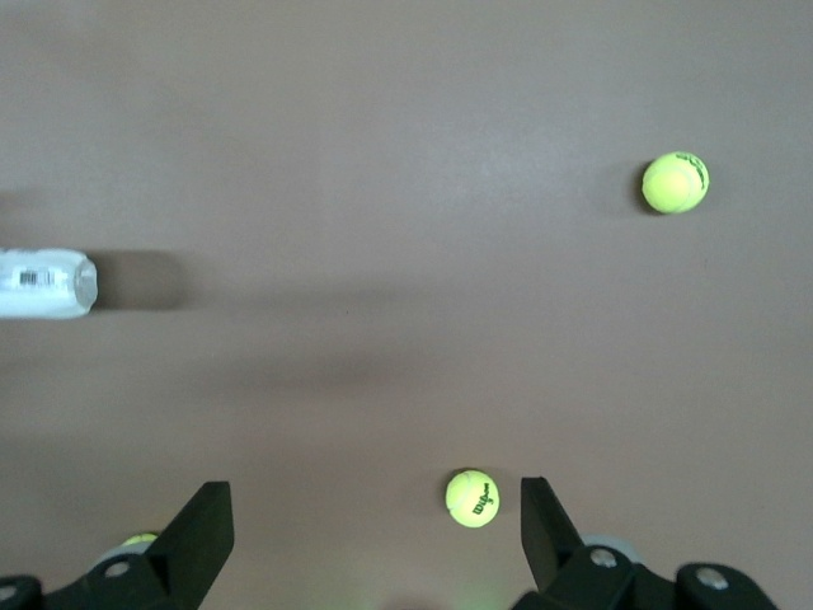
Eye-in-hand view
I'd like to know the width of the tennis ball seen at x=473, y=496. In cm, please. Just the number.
6.6
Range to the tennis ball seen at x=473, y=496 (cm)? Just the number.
61.6
